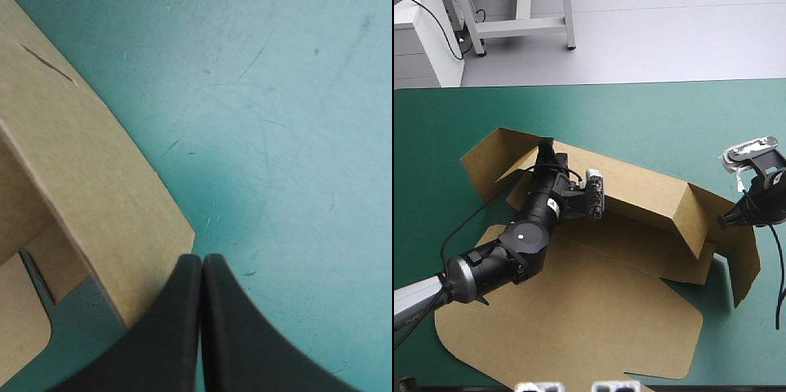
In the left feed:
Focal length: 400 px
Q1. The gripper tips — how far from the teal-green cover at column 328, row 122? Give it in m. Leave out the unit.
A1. 0.18

